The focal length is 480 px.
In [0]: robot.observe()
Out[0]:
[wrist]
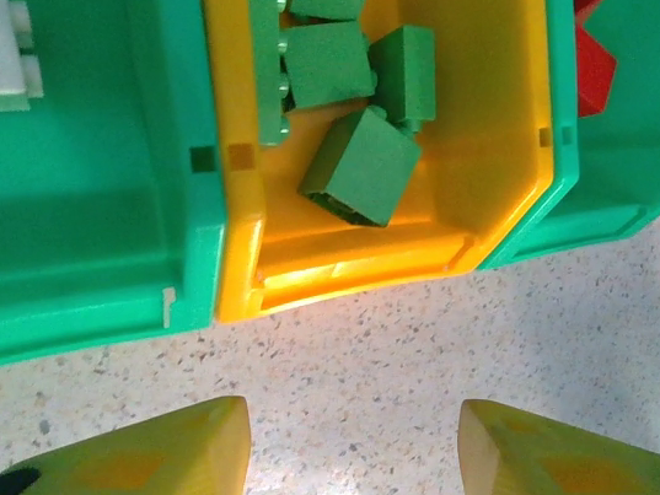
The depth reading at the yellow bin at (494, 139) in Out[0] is 7 inches.
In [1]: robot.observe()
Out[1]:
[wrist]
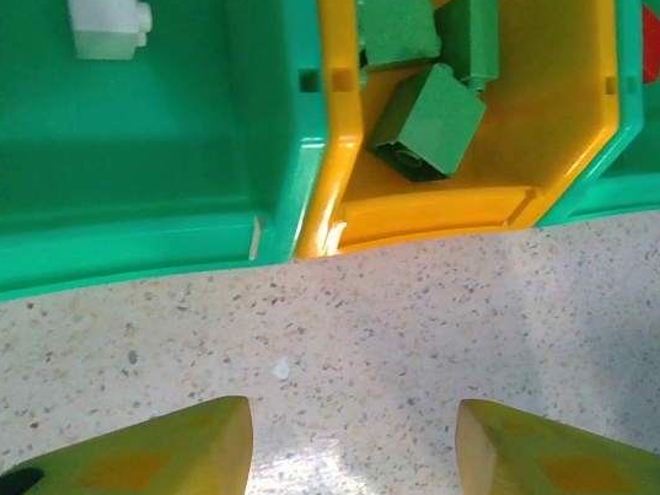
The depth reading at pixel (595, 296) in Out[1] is 12 inches.
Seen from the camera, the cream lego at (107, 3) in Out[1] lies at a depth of 6 inches.
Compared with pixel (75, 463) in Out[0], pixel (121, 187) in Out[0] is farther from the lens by 5 inches.
